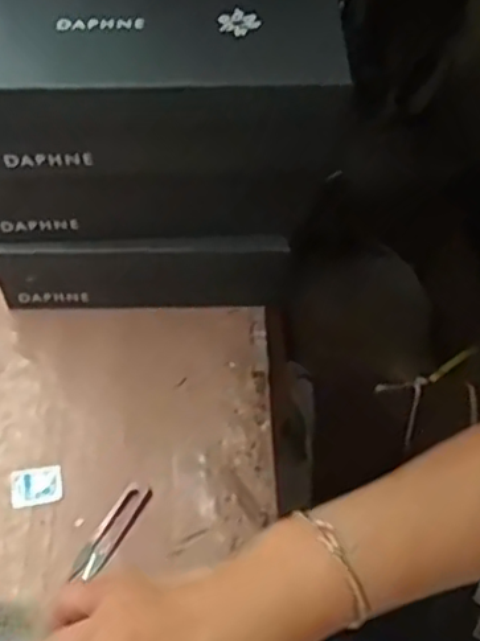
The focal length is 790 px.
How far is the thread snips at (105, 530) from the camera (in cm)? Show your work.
Edge pixels: (142, 487), (78, 580)
Real size ≈ 9.8 cm
Size in the image = √((142 - 78)² + (580 - 487)²) = 113 px
Depth = focal length · real size / size in the image = 790 · 9.8 / 113 = 68.5 cm
